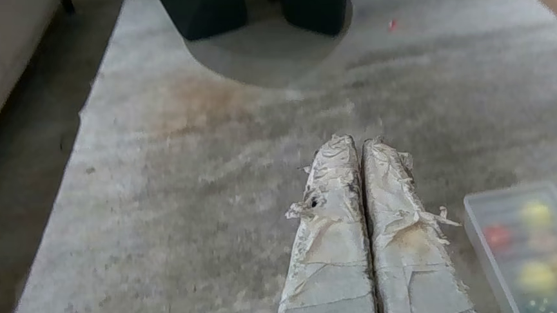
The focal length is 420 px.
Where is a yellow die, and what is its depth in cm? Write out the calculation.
Pixel: (537, 277)
Edges: (517, 278), (556, 278)
Span in the image = 556 − 517 = 39 px
Actual span ≈ 6.3 cm
Depth = focal length × actual span / span in the image = 420 × 6.3 / 39 = 67.8 cm
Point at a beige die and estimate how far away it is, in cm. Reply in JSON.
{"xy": [543, 241], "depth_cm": 75.4}
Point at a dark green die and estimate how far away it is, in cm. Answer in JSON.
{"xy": [538, 310], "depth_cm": 67.9}
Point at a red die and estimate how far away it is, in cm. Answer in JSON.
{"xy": [499, 235], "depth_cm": 77.0}
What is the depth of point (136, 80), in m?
1.321
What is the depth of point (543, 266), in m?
0.725
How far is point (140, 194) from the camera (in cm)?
99.9
